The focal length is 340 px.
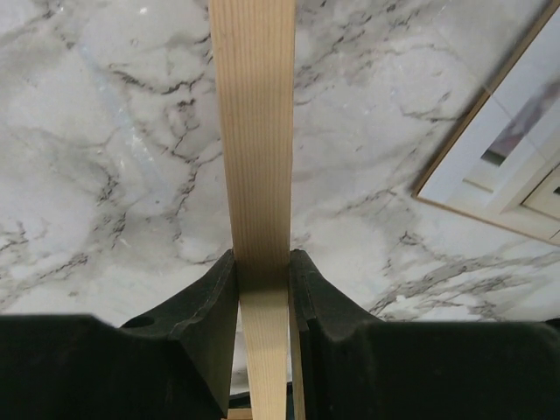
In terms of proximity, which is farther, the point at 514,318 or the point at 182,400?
the point at 514,318

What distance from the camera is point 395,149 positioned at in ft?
0.50

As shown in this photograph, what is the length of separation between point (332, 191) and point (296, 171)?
2.1cm

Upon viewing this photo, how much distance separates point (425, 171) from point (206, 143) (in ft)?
0.33

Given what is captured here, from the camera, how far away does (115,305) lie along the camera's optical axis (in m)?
0.20

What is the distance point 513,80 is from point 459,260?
106mm

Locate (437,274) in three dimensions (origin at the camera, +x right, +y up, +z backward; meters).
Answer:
(0.094, -0.036, -0.207)

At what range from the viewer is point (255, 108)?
0.09 meters

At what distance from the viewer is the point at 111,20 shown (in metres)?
0.11

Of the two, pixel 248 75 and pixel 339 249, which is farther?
pixel 339 249

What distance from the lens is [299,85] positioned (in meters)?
0.13

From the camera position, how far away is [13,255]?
0.549 ft

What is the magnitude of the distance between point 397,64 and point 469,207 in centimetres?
8.2

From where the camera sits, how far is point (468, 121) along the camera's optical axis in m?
0.14

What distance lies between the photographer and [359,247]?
186 mm

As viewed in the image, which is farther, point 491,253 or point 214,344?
point 491,253

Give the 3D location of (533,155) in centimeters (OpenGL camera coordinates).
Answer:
(11.3, 2.7, -15.3)
